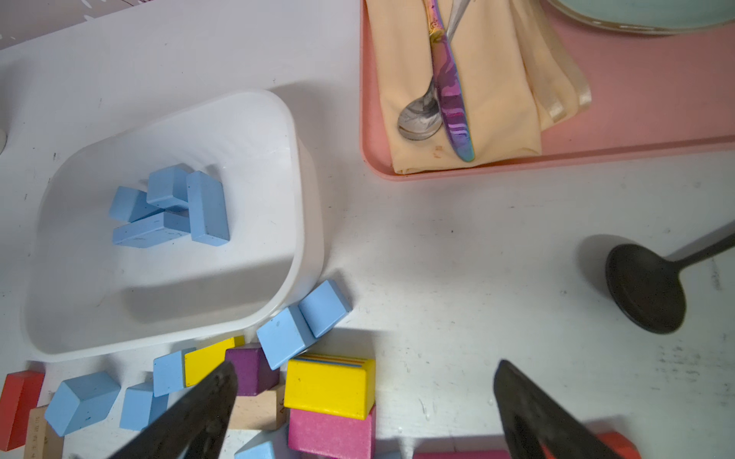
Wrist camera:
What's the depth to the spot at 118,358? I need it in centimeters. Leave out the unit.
24.9
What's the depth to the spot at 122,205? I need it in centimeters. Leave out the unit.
24.8
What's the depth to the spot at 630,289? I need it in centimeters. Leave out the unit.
15.4
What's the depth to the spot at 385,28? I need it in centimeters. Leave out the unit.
23.8
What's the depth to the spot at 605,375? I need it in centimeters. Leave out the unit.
16.0
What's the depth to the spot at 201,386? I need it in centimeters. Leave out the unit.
7.8
